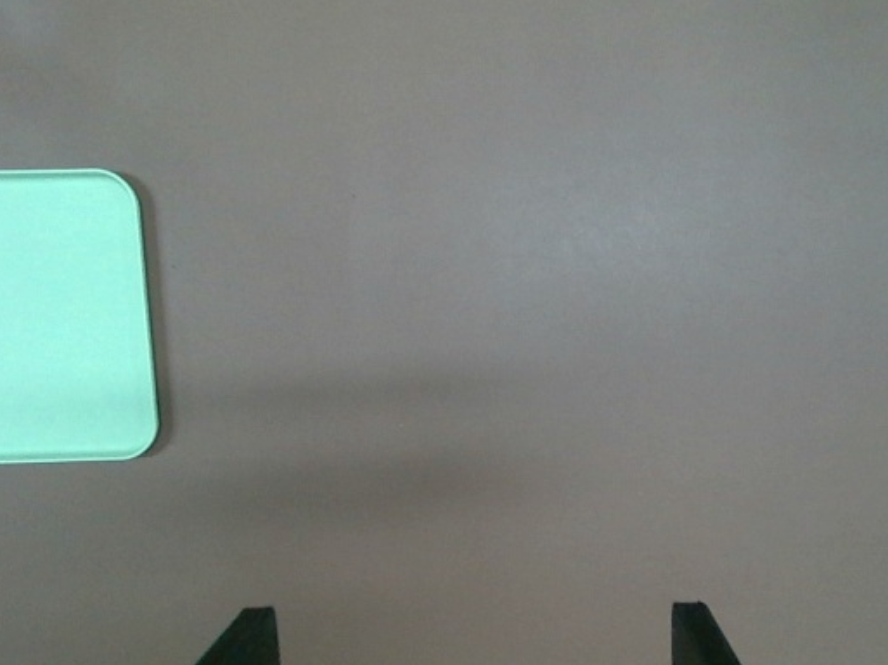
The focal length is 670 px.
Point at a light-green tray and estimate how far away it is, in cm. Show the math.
Position in the image: (56, 314)
Edges: (59, 170), (59, 459)
Span in pixels = 459 - 170 = 289 px
True span ≈ 26.6 cm
Depth = focal length × true span / span in pixels = 670 × 26.6 / 289 = 61.7 cm
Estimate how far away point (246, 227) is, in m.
0.610
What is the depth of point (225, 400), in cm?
62.9
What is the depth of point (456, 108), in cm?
60.1
